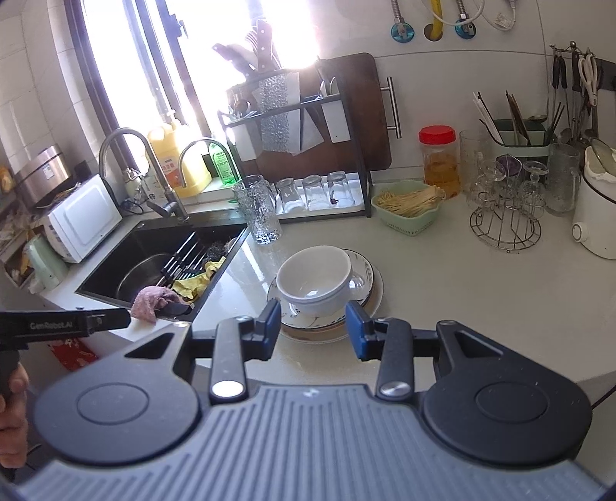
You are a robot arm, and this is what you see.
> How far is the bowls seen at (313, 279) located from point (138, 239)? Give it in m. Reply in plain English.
From the bowls seen at (313, 279) to point (138, 239) it is 0.956 meters.
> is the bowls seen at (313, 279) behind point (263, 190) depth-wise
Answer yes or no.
no
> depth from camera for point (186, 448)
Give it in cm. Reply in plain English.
In this image, the depth of point (186, 448) is roughly 3.6 centimeters.
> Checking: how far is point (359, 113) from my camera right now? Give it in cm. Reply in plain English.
In camera coordinates, point (359, 113) has a depth of 63.4 centimeters.
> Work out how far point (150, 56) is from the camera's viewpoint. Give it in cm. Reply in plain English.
Point (150, 56) appears at a camera distance of 81.6 centimeters.
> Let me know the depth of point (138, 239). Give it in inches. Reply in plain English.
Point (138, 239) has a depth from the camera of 41.8 inches.
